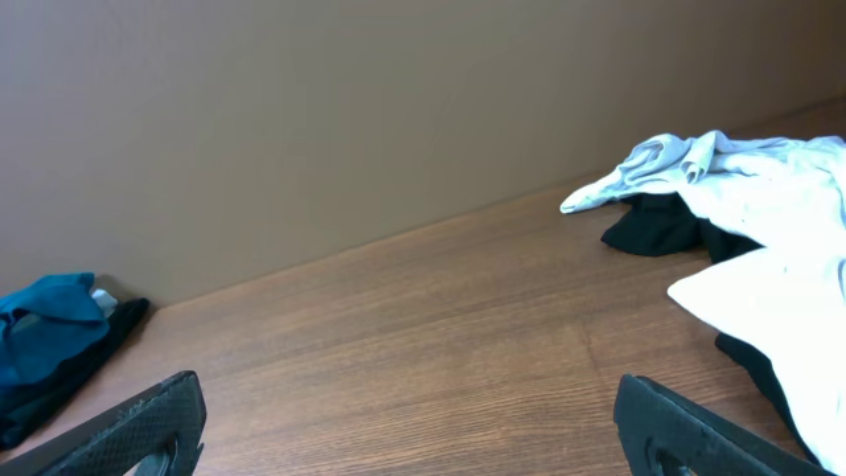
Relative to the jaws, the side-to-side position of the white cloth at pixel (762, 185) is 300 mm to the right.
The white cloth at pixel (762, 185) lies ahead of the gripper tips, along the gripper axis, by 289 mm.
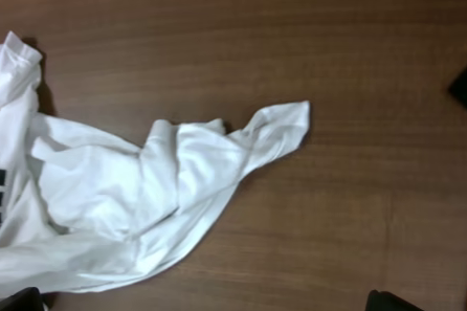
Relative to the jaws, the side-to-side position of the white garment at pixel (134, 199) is 89 mm to the left.
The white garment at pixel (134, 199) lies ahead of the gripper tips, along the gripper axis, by 271 mm.
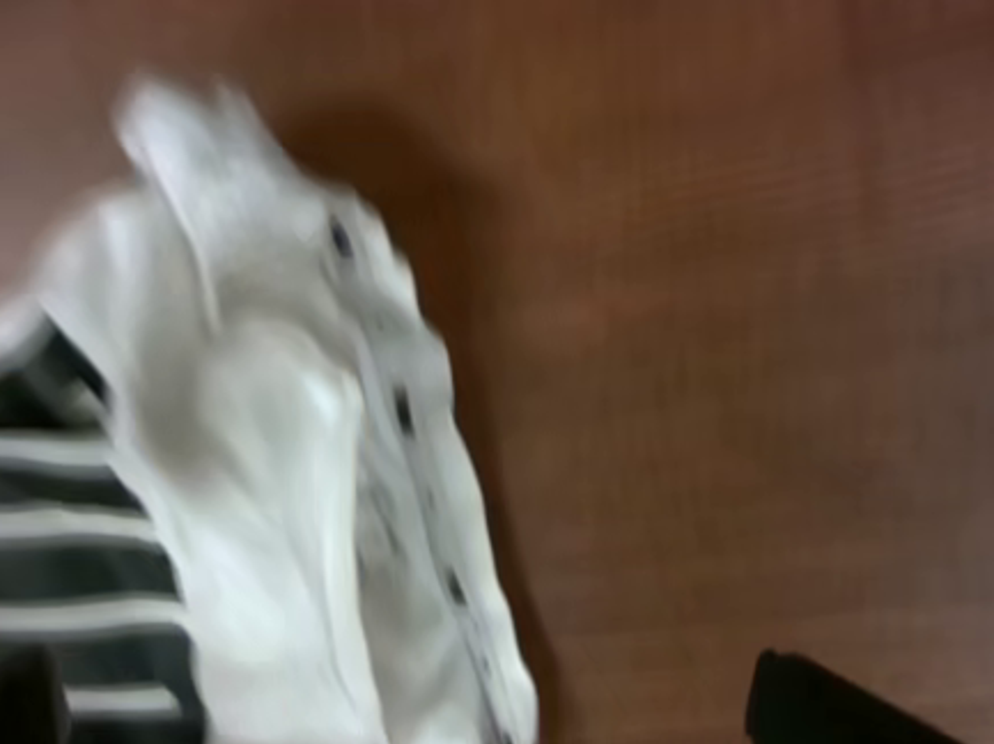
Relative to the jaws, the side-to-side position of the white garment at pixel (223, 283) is 51 mm to the left.
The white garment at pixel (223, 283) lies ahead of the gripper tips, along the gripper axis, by 112 mm.
